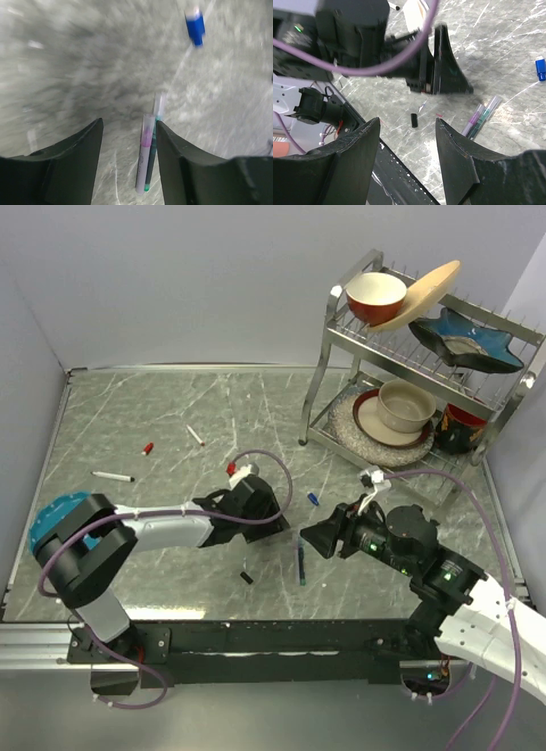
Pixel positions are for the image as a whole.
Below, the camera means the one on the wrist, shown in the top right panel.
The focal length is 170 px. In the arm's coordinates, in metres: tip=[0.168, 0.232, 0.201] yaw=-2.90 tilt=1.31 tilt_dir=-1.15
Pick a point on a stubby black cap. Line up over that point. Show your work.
Stubby black cap: pixel (414, 120)
Spot straight below the gripper: (471, 145)
Gap right in the picture ≈ -0.116 m
Gap up in the picture ≈ 0.060 m
Picture right, in the arm's axes = (cos(yaw), sin(yaw)) = (cos(-2.90), sin(-2.90)) = (-0.971, -0.239)
Picture up, in the arm's axes = (-sin(yaw), cos(yaw)) = (0.239, -0.971)
Move = gap right · picture right + gap up · picture up = -0.116 · (-0.971, -0.239) + 0.060 · (0.239, -0.971) = (0.127, -0.031) m
Goal = tip + move = (0.168, 0.232) + (0.127, -0.031) = (0.295, 0.201) m
Length of the move = √(0.127² + (-0.031)²) = 0.131 m
Lined up before the move (within 0.02 m)? 0.131 ≥ 0.02, so no
